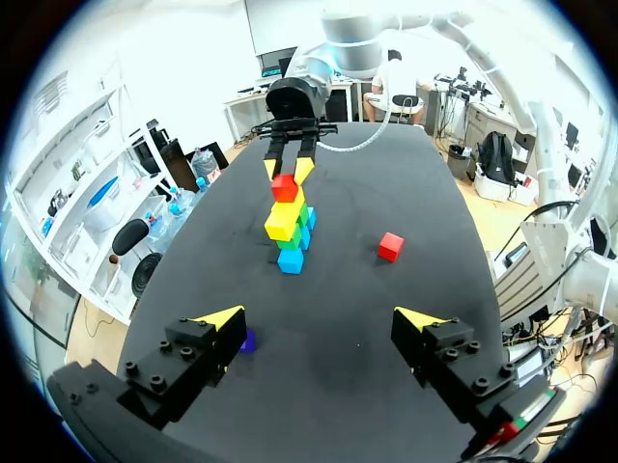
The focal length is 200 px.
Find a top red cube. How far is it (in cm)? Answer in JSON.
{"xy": [284, 187], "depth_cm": 27.4}
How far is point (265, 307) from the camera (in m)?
0.287
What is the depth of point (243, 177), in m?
0.544
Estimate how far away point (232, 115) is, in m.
2.422
